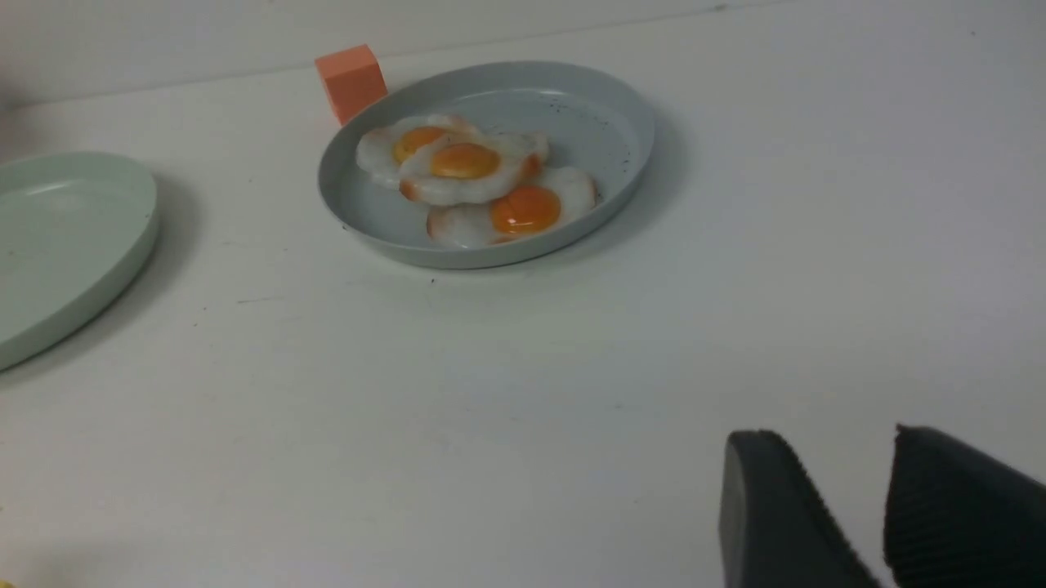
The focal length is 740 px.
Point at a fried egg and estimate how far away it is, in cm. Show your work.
Position in the image: (553, 198)
Edge pixels: (433, 239), (593, 183)
Span in pixels = sqrt((593 - 433)^2 + (239 - 183)^2) = 170 px
Physical span ≈ 8.9 cm
Depth = focal length * physical span / span in pixels = 740 * 8.9 / 170 = 38.7 cm
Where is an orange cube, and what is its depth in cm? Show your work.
Position in the image: (350, 72)
Edge pixels: (326, 92), (381, 72)
Span in pixels = sqrt((381 - 326)^2 + (92 - 72)^2) = 59 px
Physical span ≈ 3.6 cm
Depth = focal length * physical span / span in pixels = 740 * 3.6 / 59 = 45.2 cm
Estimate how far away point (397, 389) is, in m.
0.32
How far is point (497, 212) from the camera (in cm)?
38.1
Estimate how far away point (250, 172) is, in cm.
46.3
